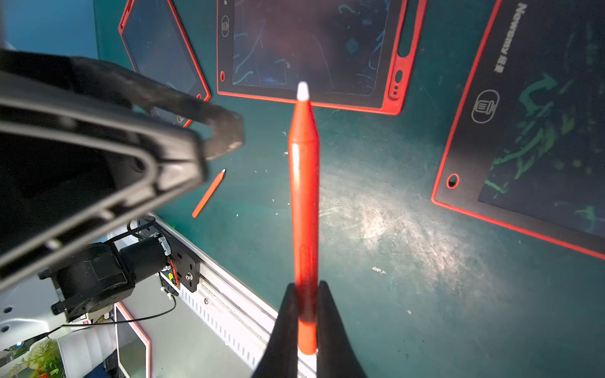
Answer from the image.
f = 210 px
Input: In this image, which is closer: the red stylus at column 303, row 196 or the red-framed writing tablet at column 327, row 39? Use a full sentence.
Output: For the red stylus at column 303, row 196 versus the red-framed writing tablet at column 327, row 39, closer to the camera is the red stylus.
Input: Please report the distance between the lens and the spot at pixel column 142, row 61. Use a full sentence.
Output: Measured from the camera, the spot at pixel column 142, row 61 is 35.4 centimeters away.
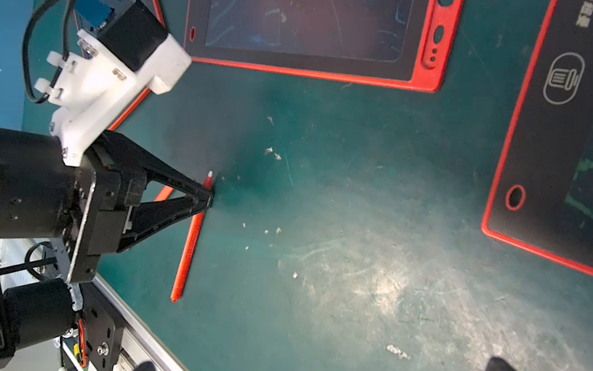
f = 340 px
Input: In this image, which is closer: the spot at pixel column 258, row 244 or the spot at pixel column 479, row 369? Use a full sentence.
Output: For the spot at pixel column 258, row 244 versus the spot at pixel column 479, row 369, closer to the camera is the spot at pixel column 479, row 369.
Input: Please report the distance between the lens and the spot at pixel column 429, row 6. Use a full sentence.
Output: Measured from the camera, the spot at pixel column 429, row 6 is 18.3 centimeters away.
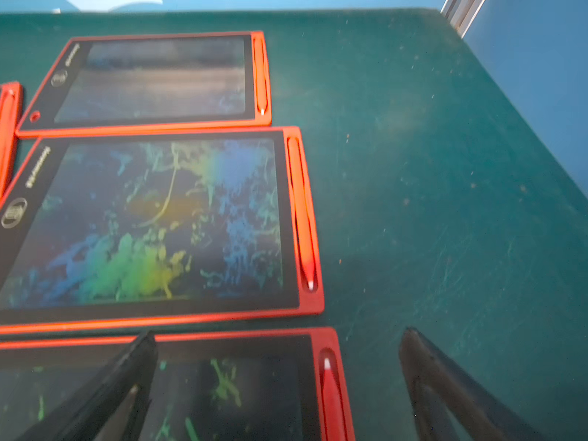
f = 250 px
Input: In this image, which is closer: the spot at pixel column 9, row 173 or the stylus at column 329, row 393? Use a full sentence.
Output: For the spot at pixel column 9, row 173 versus the stylus at column 329, row 393, closer to the camera is the stylus at column 329, row 393.
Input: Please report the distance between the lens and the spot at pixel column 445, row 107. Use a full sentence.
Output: Measured from the camera, the spot at pixel column 445, row 107 is 26.9 centimeters away.
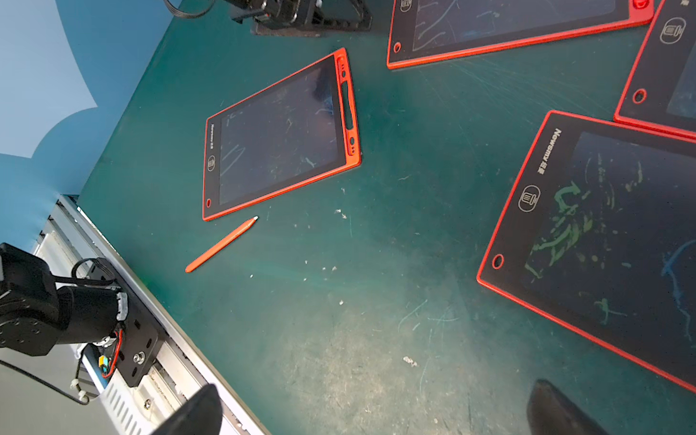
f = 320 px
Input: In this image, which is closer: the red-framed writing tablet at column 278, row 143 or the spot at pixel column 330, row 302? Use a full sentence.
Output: For the red-framed writing tablet at column 278, row 143 versus the spot at pixel column 330, row 302, closer to the camera is the spot at pixel column 330, row 302.
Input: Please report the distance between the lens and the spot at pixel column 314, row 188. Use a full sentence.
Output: Measured from the camera, the spot at pixel column 314, row 188 is 35.4 centimeters away.
